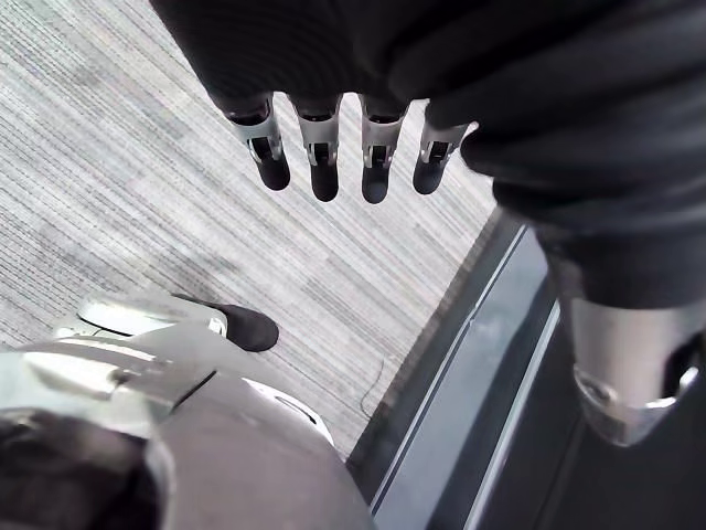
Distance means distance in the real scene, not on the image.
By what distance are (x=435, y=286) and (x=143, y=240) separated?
54.6cm

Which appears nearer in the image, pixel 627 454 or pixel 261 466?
pixel 261 466

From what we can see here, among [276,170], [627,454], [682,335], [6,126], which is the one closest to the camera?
[682,335]

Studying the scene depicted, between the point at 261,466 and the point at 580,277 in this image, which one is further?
the point at 261,466

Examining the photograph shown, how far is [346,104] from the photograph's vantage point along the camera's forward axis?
67.8 centimetres

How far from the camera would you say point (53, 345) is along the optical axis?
14.7 cm

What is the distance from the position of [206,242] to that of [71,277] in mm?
185

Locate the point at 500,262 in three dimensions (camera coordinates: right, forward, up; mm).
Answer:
(261, 646, 24)

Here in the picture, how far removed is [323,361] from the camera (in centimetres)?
61.9

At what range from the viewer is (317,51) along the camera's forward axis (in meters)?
0.069

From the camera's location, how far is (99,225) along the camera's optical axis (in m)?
0.498

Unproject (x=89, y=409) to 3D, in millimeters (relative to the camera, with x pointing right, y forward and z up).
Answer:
(-90, 110, -44)

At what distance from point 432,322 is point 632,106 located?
27.29 inches

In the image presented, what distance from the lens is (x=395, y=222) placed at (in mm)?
706

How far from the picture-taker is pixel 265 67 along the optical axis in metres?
0.075

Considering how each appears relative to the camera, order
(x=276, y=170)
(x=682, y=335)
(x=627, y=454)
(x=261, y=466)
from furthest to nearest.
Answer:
(x=627, y=454)
(x=276, y=170)
(x=261, y=466)
(x=682, y=335)

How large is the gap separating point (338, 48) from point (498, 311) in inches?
24.70

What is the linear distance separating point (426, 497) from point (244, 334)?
1.282 feet

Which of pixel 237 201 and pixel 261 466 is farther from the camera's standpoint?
pixel 237 201

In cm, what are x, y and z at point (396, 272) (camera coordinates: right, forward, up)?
(6.8, 69.8, 0.6)

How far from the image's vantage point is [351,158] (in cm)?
67.4

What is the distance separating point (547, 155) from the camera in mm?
56

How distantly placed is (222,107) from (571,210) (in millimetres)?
98
